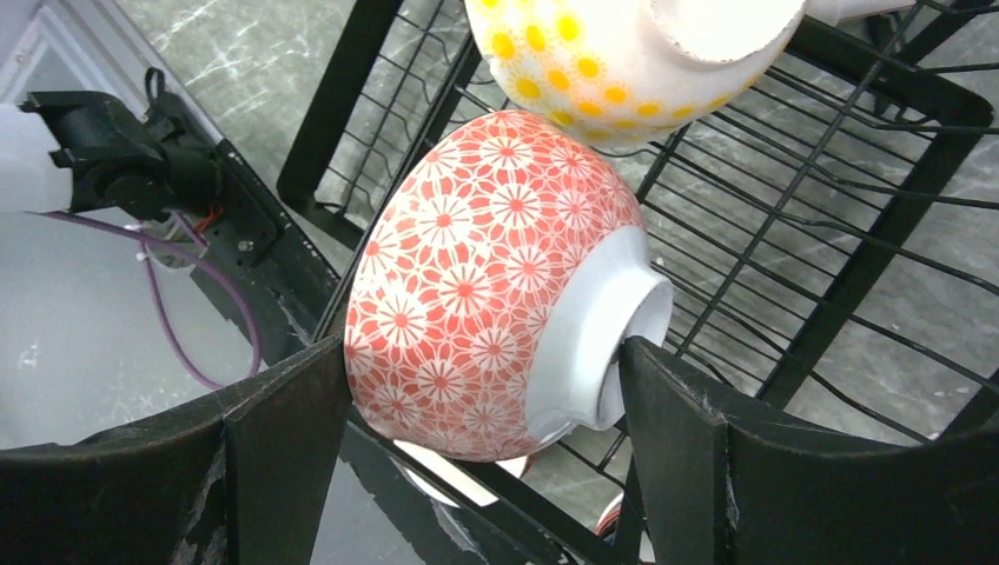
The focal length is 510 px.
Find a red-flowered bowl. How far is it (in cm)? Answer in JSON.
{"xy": [508, 285], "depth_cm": 12.3}
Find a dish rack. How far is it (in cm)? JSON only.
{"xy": [816, 194], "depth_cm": 37.3}
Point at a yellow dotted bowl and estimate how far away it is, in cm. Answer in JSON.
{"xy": [622, 67], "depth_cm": 14.3}
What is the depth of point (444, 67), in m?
0.443
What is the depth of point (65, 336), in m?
0.581
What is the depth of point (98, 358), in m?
0.569
